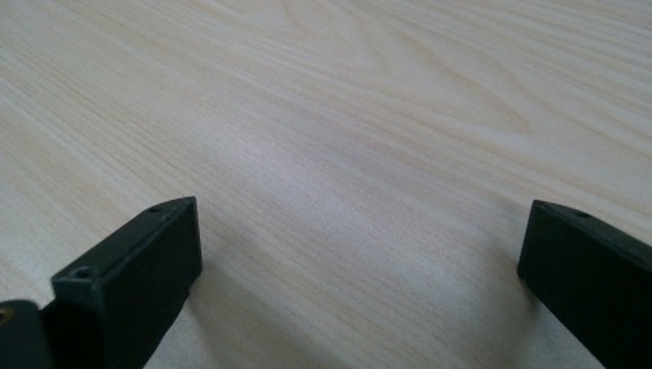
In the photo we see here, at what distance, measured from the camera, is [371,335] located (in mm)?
90

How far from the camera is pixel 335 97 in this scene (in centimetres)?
12.7

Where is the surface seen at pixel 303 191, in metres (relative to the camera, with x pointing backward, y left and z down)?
(-0.109, 0.007, 0.002)

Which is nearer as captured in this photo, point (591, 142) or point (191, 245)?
point (191, 245)

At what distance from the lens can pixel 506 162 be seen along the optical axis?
114 millimetres

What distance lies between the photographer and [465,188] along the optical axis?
110 mm

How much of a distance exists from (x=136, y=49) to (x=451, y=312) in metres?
0.15

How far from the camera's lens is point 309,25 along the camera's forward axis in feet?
0.48

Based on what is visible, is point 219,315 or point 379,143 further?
point 379,143

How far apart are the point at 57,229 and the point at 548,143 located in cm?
16.6

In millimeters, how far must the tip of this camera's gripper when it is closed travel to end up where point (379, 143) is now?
24

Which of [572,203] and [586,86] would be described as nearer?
[572,203]

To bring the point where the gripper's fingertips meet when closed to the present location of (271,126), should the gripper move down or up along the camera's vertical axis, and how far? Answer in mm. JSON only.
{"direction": "up", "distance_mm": 27}

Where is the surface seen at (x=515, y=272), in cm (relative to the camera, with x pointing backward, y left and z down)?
(-9.7, -5.6, 2.6)

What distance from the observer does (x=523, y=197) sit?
10.8 centimetres

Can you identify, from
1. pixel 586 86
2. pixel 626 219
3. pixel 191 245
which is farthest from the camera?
pixel 586 86

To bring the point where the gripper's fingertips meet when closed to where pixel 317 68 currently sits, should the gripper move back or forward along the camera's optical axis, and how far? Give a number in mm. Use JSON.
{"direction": "forward", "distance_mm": 21}

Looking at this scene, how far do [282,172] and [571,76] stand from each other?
12.1 centimetres

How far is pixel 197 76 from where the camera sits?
0.434ft

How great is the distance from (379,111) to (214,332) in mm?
90

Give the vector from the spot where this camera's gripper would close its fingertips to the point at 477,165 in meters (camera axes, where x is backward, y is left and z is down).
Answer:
(-0.001, -0.043, -0.013)

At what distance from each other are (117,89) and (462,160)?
0.433 feet

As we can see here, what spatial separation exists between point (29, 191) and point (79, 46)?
2.67 inches

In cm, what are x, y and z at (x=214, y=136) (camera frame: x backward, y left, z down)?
(-11.9, 4.0, -1.7)

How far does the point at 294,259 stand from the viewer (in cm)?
9.9

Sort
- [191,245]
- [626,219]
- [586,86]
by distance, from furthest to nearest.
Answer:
1. [586,86]
2. [626,219]
3. [191,245]

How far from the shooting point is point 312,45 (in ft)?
0.46
